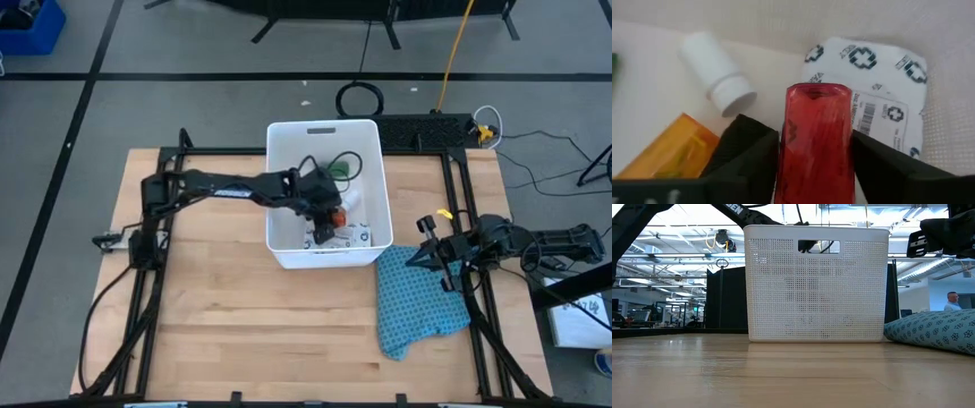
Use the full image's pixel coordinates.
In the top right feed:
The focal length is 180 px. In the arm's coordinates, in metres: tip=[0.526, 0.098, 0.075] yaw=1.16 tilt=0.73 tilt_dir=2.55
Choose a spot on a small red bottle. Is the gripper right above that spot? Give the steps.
Small red bottle: pixel (815, 141)
Spot straight below the gripper: (812, 135)
Error right in the image: about -0.004 m
Error up in the image: about -0.007 m
Image right, in the arm's axes = (cos(yaw), sin(yaw)) = (cos(1.16), sin(1.16)) = (0.399, 0.917)
Image up, in the arm's axes = (-sin(yaw), cos(yaw)) = (-0.917, 0.399)
Move = error right * image right + error up * image up = -0.004 * (0.399, 0.917) + (-0.007) * (-0.917, 0.399) = (0.005, -0.006) m
Target = tip + move = (0.526, 0.098) + (0.005, -0.006) = (0.531, 0.092) m
Length of the move = sqrt(0.005^2 + (-0.006)^2) = 0.008 m
Lined up (within 0.02 m)? 0.008 < 0.02, so yes
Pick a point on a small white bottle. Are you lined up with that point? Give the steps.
Small white bottle: pixel (717, 73)
Spot straight below the gripper: (812, 135)
Error right in the image: about -0.084 m
Error up in the image: about 0.080 m
Image right, in the arm's axes = (cos(yaw), sin(yaw)) = (cos(1.16), sin(1.16)) = (0.399, 0.917)
Image up, in the arm's axes = (-sin(yaw), cos(yaw)) = (-0.917, 0.399)
Move = error right * image right + error up * image up = -0.084 * (0.399, 0.917) + 0.080 * (-0.917, 0.399) = (-0.107, -0.045) m
Target = tip + move = (0.526, 0.098) + (-0.107, -0.045) = (0.419, 0.053) m
Length of the move = sqrt((-0.107)^2 + (-0.045)^2) = 0.116 m
Lined up (within 0.02 m)? 0.116 >= 0.02, so no
